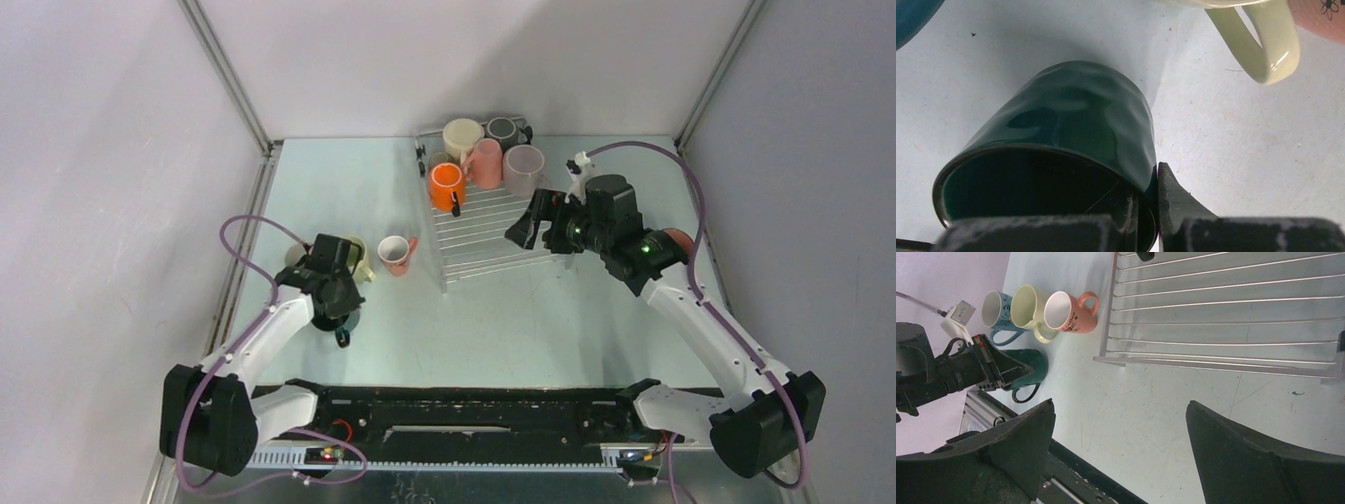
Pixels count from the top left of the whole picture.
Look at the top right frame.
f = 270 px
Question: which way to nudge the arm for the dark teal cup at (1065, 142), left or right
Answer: left

